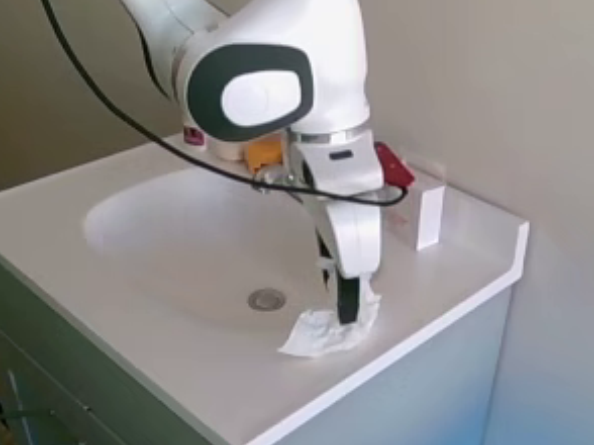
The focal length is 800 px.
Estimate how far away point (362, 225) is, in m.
0.72
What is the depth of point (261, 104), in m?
0.67
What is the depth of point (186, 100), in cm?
66.6
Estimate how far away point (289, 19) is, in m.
0.67
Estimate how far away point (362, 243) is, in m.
0.73
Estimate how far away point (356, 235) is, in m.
0.72
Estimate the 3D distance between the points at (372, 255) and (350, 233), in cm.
3.2
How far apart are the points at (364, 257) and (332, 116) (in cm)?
13.1
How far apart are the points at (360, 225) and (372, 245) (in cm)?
2.4
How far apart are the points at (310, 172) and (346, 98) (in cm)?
7.5
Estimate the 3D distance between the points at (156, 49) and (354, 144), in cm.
20.1
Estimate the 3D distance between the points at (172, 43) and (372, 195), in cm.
22.2
